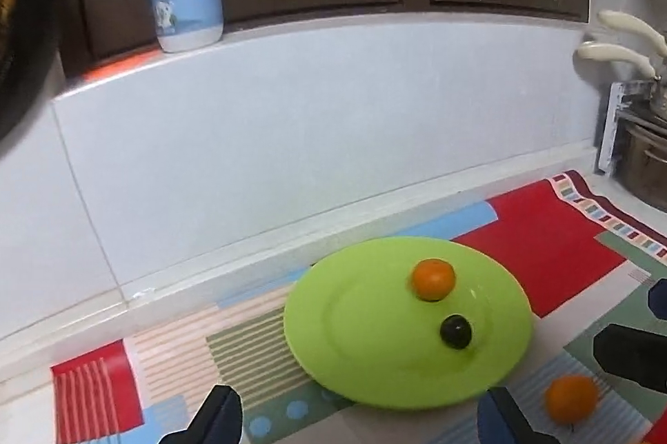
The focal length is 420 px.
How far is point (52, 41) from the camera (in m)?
0.208
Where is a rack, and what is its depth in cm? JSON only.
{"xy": [608, 129], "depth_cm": 56.6}
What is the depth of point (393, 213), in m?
0.461
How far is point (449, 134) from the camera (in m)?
0.461
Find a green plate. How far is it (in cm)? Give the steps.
Position in the image: (350, 325)
Edges: (283, 320), (533, 327)
Size in the image = sqrt((533 - 283)^2 + (327 - 320)^2) = 250 px
Real size ≈ 21.8 cm
Depth = focal length * real size / size in the image = 420 * 21.8 / 250 = 36.6 cm
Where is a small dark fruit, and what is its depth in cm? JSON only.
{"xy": [456, 332], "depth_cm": 33.8}
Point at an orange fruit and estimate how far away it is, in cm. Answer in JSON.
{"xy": [432, 278], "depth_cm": 37.7}
